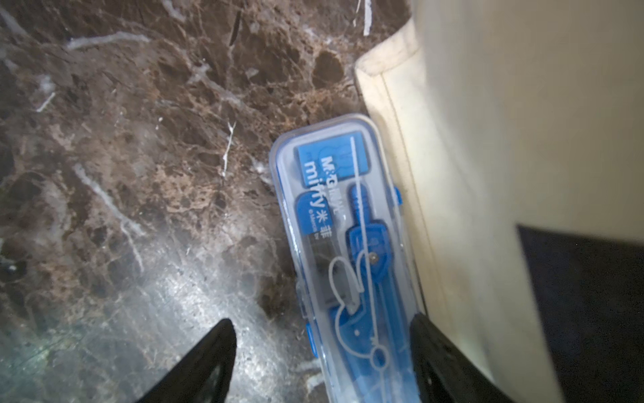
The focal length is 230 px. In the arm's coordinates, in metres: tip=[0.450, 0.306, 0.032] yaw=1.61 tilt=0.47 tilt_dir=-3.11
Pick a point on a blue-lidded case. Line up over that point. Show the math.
Blue-lidded case: pixel (338, 196)
Where the gripper would land: (322, 322)
Offset right in the image ≈ 0.006 m
Offset up in the image ≈ 0.052 m
Image right, in the arm's axes = (cos(yaw), sin(yaw)) = (cos(1.61), sin(1.61)) = (-0.039, 0.999)
Image up, in the arm's axes = (-sin(yaw), cos(yaw)) = (-0.999, -0.039)
Move = offset right × image right + offset up × image up = 0.006 × (-0.039, 0.999) + 0.052 × (-0.999, -0.039) = (-0.052, 0.004) m
Goal = tip + move = (0.450, 0.306) + (-0.052, 0.004) = (0.398, 0.310) m
Distance to move = √((-0.052)² + 0.004²) = 0.052 m
Lined up already (within 0.02 m)? 0.052 ≥ 0.02, so no
